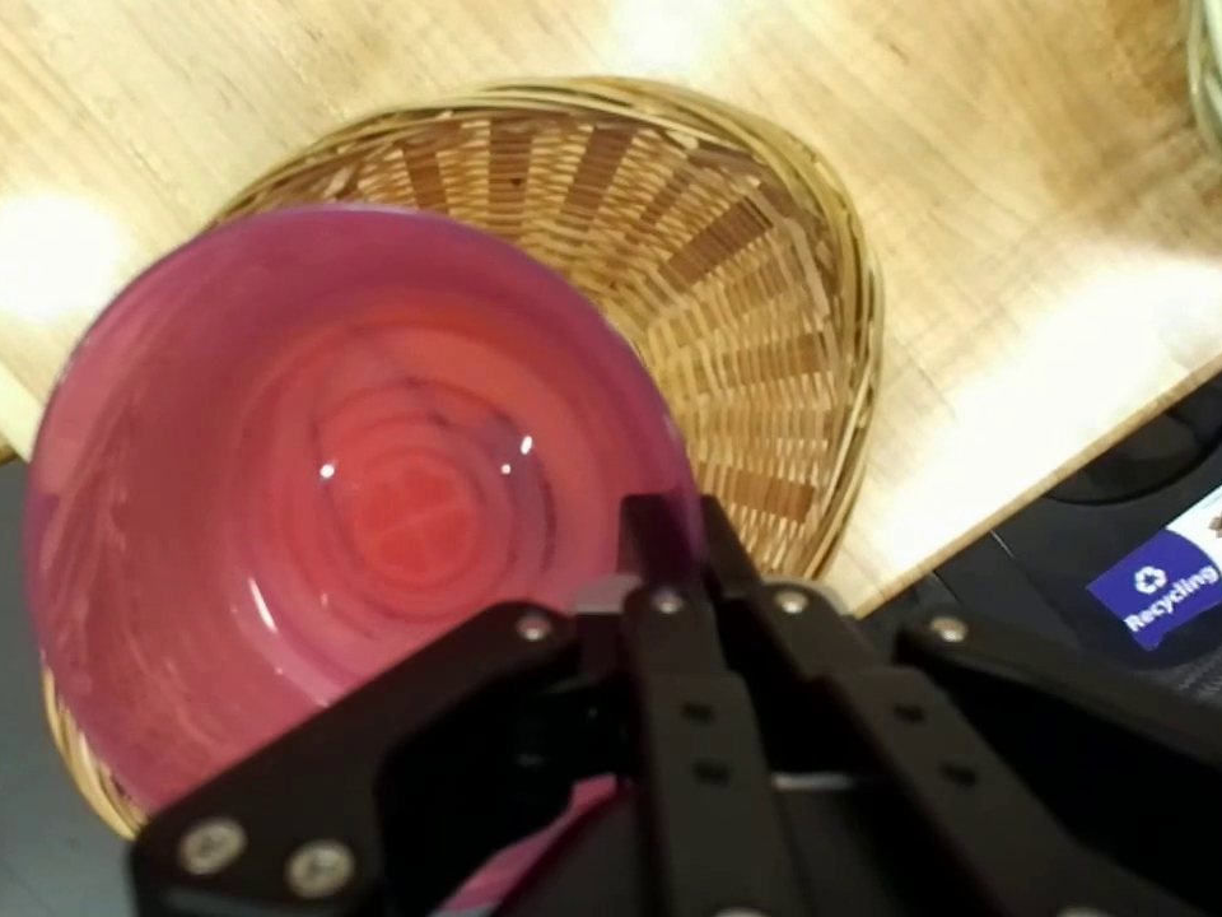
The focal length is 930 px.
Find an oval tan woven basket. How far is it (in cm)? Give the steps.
Position in the image: (639, 182)
Opposite edges: (395, 109), (869, 410)
Apparent span = √((869 - 395)² + (410 - 109)²) = 561 px
Actual span ≈ 12.4 cm
Depth = focal length × actual span / apparent span = 930 × 12.4 / 561 = 20.6 cm
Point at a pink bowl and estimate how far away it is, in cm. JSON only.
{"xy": [357, 431], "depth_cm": 19.0}
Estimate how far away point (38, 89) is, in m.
0.279
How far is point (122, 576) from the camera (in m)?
0.184
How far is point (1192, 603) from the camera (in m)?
0.751
